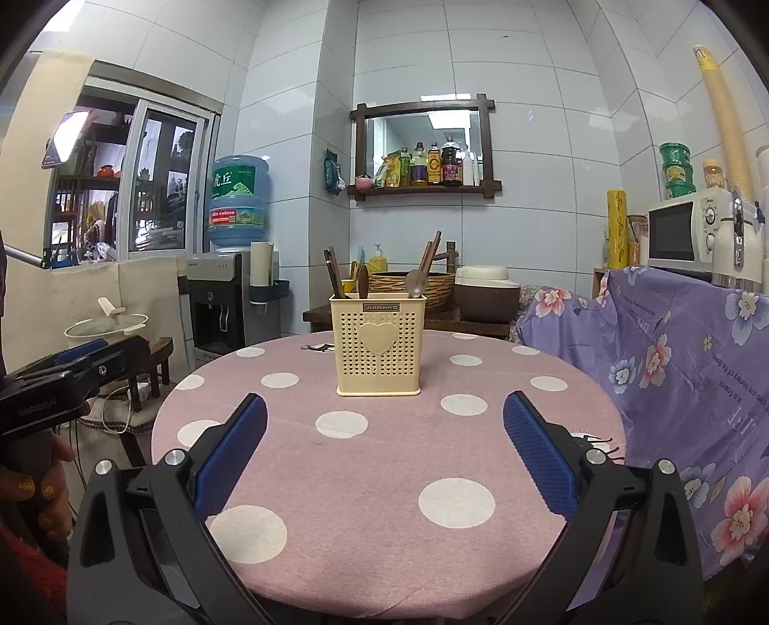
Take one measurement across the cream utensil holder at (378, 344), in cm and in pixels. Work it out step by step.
Real size ≈ 13.1 cm
Opposite edges: (334, 344), (421, 344)
Apparent size = 421 − 334 = 87 px
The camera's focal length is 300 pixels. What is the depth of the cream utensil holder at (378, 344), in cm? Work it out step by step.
Depth = focal length × real size ÷ apparent size = 300 × 13.1 ÷ 87 = 45.2 cm
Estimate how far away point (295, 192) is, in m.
1.163
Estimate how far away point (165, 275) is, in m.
0.979
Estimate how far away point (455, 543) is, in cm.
17.5
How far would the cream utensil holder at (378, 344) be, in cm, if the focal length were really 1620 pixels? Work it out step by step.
Depth = focal length × real size ÷ apparent size = 1620 × 13.1 ÷ 87 = 243.9 cm
